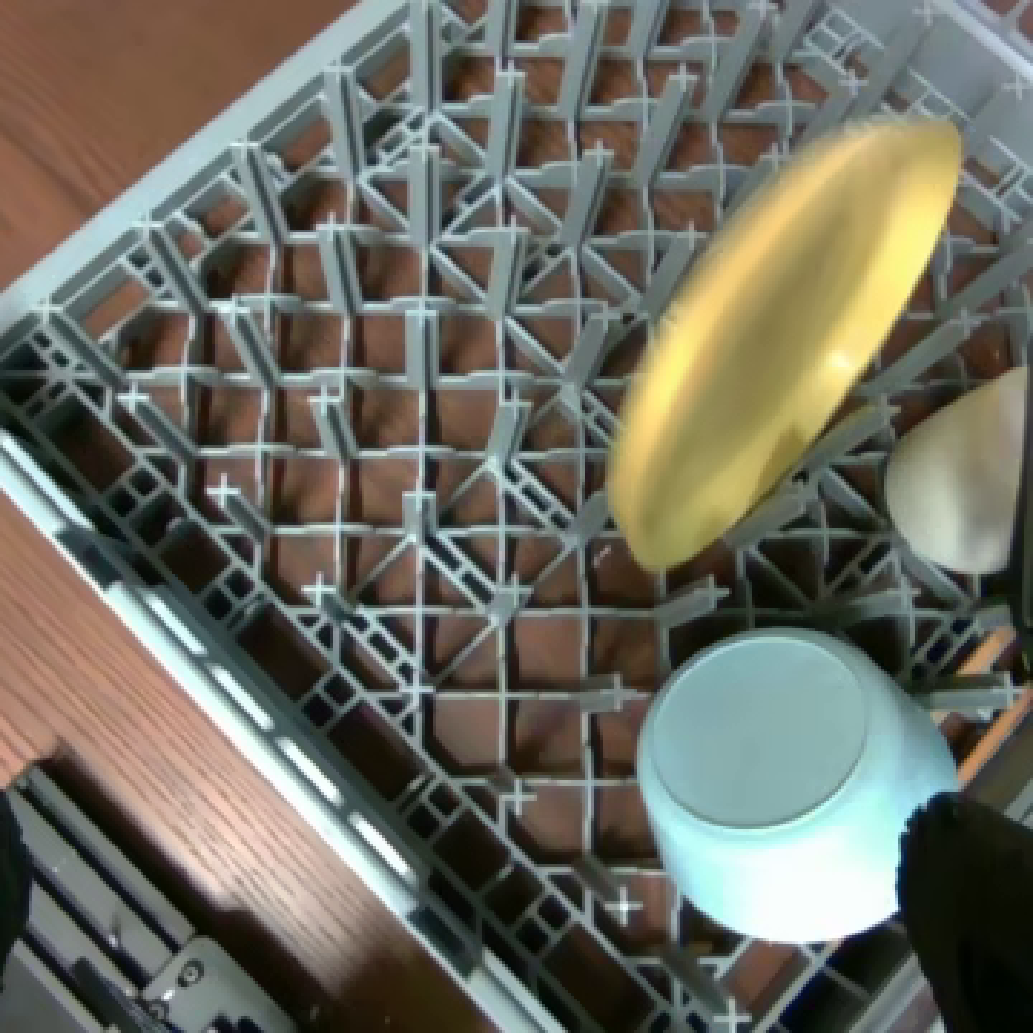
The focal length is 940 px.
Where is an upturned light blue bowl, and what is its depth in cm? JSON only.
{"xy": [779, 790], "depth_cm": 32.5}
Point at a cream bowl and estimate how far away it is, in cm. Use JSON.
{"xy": [956, 472], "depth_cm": 36.6}
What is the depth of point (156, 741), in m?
0.43
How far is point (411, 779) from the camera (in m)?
0.42
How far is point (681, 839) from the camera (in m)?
0.34
